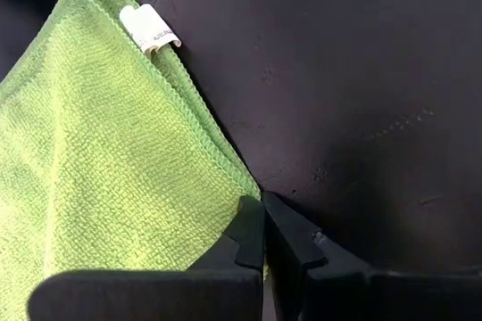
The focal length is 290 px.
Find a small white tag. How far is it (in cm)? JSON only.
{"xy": [150, 31], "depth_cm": 10.5}
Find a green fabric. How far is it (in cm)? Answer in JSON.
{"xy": [100, 177], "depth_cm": 10.8}
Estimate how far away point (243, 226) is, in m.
0.078
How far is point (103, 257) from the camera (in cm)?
10.6
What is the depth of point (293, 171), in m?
0.093
